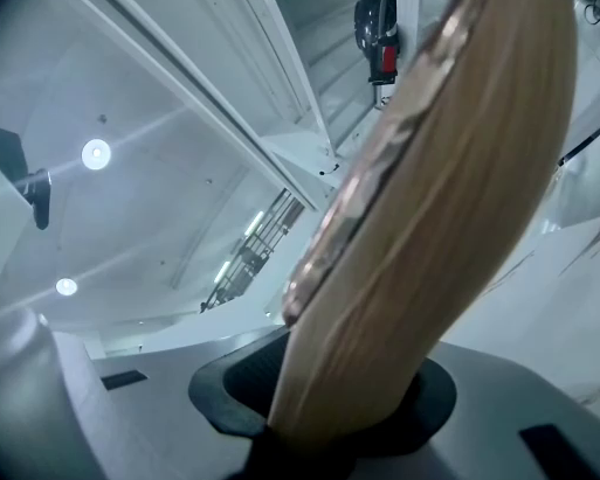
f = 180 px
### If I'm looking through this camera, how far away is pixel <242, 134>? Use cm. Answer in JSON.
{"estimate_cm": 167.2}

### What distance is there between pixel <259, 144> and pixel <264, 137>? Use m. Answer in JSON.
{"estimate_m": 0.373}

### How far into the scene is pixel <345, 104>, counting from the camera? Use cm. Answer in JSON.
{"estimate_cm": 86.2}

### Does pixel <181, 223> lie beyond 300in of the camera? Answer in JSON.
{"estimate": false}

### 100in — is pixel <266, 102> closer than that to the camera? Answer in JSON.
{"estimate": true}

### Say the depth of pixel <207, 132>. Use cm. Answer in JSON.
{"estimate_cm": 328.2}

